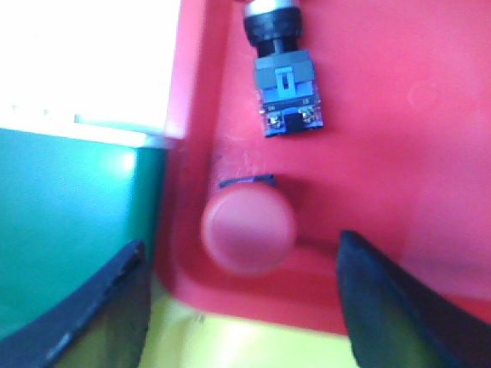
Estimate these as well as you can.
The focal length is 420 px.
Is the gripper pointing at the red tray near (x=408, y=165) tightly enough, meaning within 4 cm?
Nope.
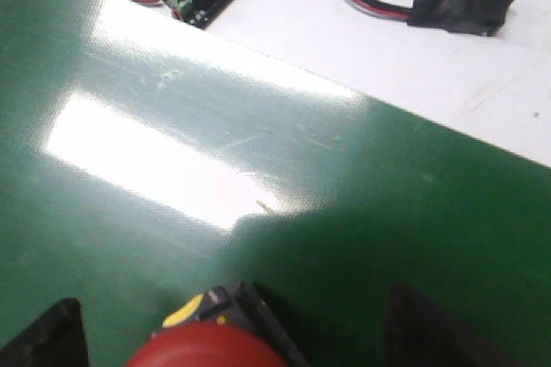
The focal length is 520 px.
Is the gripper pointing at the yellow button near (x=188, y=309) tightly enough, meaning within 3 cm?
Yep.
